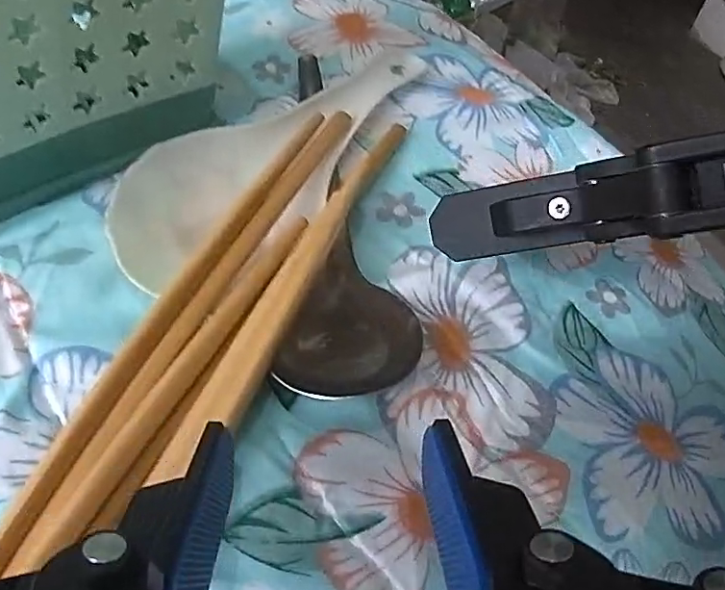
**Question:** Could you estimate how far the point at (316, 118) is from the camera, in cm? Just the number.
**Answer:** 20.9

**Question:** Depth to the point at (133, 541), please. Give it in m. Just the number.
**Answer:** 0.077

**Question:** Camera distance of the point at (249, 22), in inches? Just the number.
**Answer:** 10.1

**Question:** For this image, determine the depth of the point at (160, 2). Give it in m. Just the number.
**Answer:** 0.162

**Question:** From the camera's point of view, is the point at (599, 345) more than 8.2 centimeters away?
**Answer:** Yes

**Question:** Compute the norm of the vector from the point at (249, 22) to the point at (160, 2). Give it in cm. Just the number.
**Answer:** 10.3

